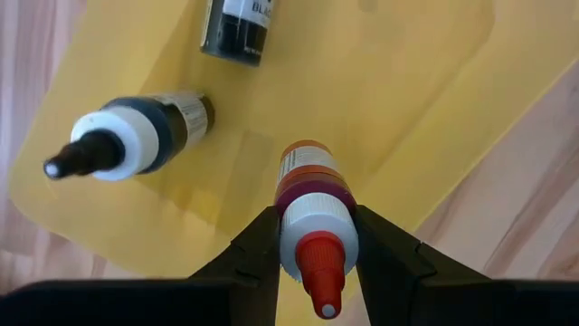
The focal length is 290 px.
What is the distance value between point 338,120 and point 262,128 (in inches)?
2.08

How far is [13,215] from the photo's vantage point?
0.733 feet

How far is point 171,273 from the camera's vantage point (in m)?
0.239

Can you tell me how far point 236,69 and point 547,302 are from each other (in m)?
0.188

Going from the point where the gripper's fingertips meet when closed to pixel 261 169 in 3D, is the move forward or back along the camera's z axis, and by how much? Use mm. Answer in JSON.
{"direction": "forward", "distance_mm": 104}

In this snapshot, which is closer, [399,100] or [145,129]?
[145,129]

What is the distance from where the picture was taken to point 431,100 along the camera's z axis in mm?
199

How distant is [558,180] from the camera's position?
0.218 metres

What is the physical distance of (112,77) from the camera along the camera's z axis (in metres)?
0.193

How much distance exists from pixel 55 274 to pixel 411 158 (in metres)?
0.301

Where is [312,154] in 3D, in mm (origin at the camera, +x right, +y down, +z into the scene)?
(10, -6, 145)

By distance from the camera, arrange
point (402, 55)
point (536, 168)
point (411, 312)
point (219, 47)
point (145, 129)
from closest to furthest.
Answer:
1. point (411, 312)
2. point (145, 129)
3. point (219, 47)
4. point (402, 55)
5. point (536, 168)

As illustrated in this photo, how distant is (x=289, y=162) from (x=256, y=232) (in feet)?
0.226

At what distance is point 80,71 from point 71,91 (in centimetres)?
1.6

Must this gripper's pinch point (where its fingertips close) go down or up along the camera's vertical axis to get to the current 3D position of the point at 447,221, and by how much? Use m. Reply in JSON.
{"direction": "down", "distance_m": 0.024}

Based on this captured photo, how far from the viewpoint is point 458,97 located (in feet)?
0.650

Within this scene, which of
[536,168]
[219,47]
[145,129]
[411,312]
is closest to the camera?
[411,312]

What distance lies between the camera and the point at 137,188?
21.8 centimetres

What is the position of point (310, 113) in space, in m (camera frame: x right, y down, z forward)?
(0.013, -0.036, 0.201)

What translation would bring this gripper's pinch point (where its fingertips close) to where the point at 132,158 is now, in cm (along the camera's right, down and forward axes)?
(-7.2, -2.2, 0.3)

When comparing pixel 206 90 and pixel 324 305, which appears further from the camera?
pixel 206 90

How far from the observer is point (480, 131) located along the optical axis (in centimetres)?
20.6

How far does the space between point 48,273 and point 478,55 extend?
0.367 metres

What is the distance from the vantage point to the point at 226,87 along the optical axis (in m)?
0.195

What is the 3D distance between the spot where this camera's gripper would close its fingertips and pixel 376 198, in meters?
0.124

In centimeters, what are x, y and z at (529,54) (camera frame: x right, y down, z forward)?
(15.5, -7.3, 19.0)

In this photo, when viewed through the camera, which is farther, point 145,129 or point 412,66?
point 412,66
